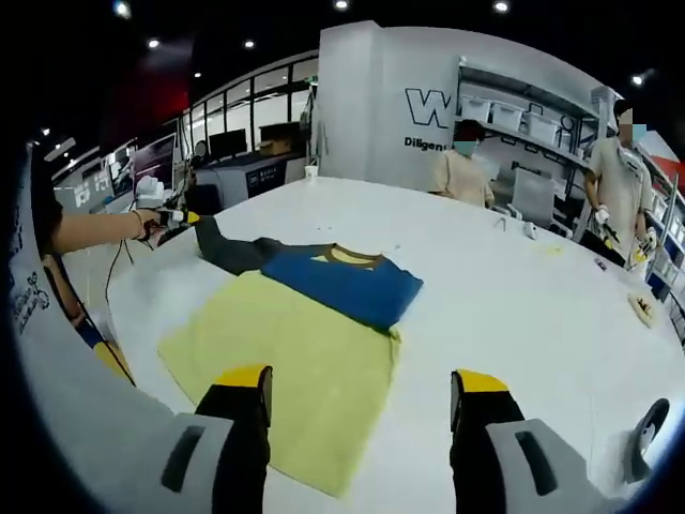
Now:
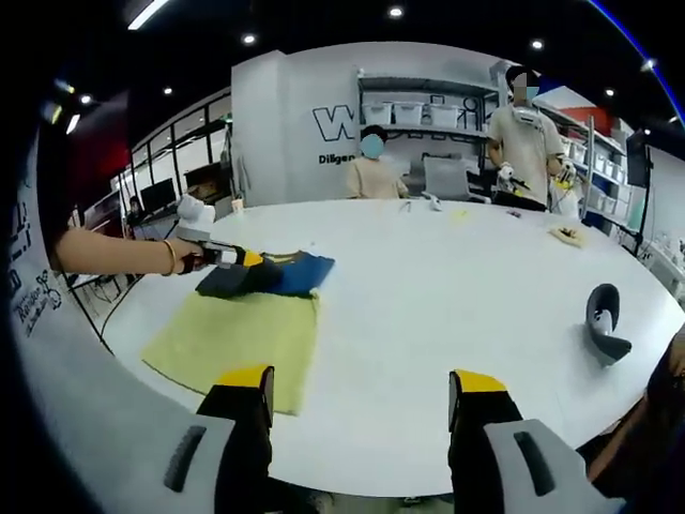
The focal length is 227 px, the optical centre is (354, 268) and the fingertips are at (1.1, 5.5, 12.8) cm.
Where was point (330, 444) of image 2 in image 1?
out of view
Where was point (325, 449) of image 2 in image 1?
out of view
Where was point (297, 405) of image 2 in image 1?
[345, 485]
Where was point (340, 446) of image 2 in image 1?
out of view
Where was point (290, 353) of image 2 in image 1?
[347, 408]
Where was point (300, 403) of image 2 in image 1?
[350, 481]
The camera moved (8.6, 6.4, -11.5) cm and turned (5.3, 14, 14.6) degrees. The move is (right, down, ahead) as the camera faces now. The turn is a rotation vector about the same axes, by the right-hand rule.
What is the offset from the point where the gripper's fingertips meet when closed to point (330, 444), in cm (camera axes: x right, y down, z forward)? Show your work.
Match in image 1: out of view, so can't triangulate
Estimated depth ≈ 20.2 cm
Right of the camera ≈ -2.8 cm
Down from the camera ≈ 20.4 cm
From the fingertips = (right, down, depth) - fingertips = (-2.8, 20.4, 20.2) - (1.1, 5.5, 12.8) = (-3.9, 14.9, 7.4) cm
Between the fingers? no
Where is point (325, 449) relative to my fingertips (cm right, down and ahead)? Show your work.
Match in image 1: out of view, so can't triangulate
Estimated depth ≈ 19.7 cm
Right of the camera ≈ -3.3 cm
Down from the camera ≈ 20.7 cm
From the fingertips = (right, down, depth) - fingertips = (-3.3, 20.7, 19.7) - (1.1, 5.5, 12.8) = (-4.4, 15.2, 6.9) cm
Between the fingers? no
